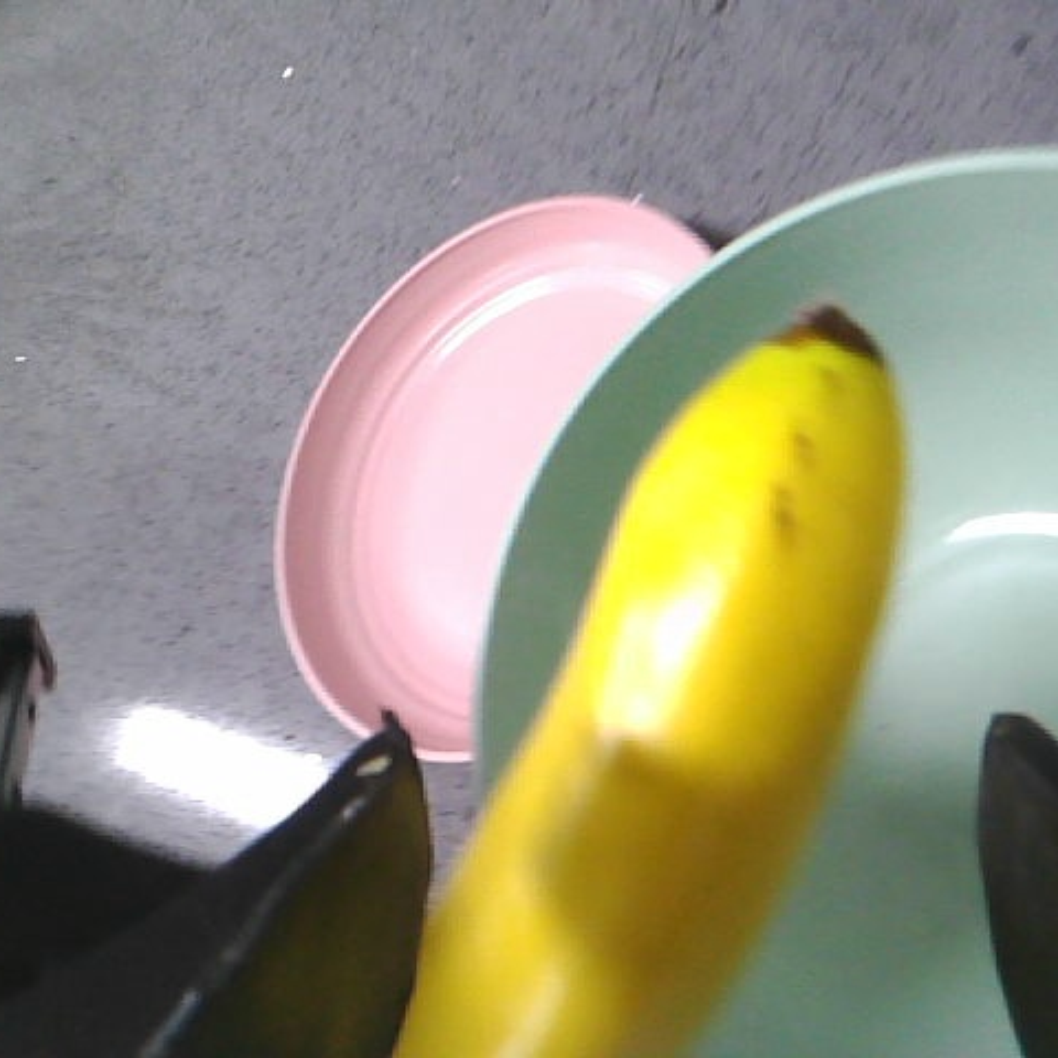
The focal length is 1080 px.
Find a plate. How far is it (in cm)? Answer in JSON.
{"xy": [446, 395], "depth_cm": 41.7}
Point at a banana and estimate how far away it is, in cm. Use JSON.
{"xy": [602, 904], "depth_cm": 12.7}
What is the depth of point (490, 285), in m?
0.41
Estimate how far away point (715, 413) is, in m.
0.14
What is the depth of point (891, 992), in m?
0.24
